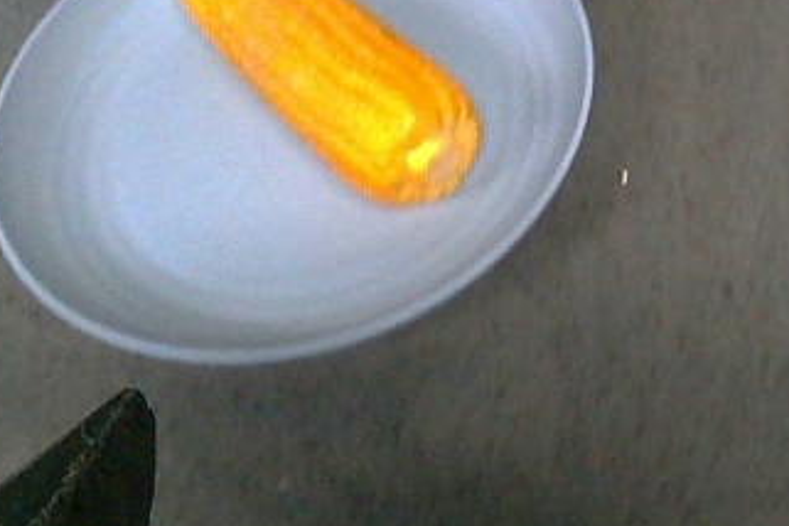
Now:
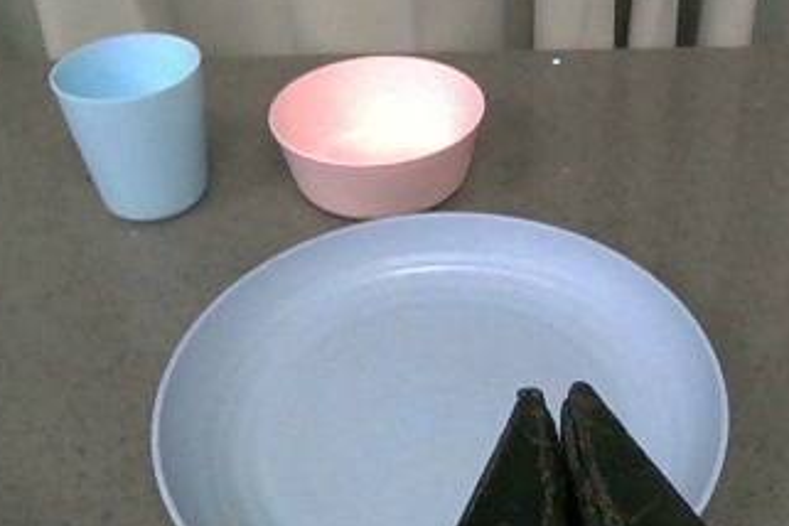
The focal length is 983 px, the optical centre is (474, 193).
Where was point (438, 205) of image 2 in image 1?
out of view
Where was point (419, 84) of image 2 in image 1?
out of view
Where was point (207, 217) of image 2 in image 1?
out of view
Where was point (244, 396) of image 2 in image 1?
[89, 127]
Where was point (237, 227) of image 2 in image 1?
out of view
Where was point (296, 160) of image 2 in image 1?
out of view
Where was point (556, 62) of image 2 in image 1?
out of view
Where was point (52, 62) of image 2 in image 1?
out of view
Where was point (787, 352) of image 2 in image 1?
out of view
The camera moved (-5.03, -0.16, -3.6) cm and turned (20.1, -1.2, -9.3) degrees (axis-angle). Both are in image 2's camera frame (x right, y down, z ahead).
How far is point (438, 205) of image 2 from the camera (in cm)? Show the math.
In image 1: out of view, so can't triangulate
Depth ≈ 54.5 cm
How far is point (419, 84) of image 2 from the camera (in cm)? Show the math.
In image 1: out of view, so can't triangulate
Depth ≈ 59.2 cm
